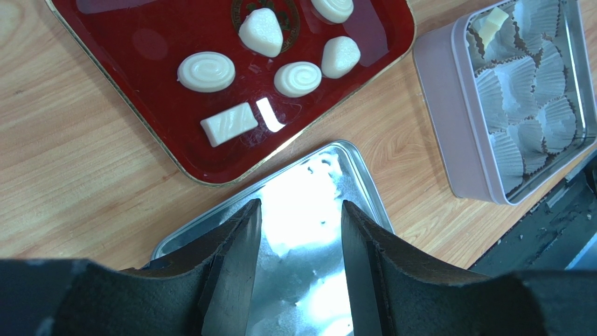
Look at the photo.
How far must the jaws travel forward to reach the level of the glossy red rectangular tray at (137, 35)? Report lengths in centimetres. 11.3 cm
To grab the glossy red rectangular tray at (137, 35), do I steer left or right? left
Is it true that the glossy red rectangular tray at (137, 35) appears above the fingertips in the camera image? yes
